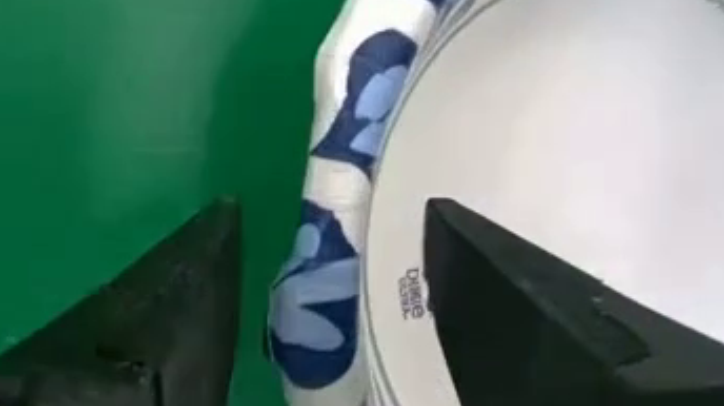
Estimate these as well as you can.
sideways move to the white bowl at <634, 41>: Right by 8 centimeters
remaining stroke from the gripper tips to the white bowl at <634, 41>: 7 centimeters
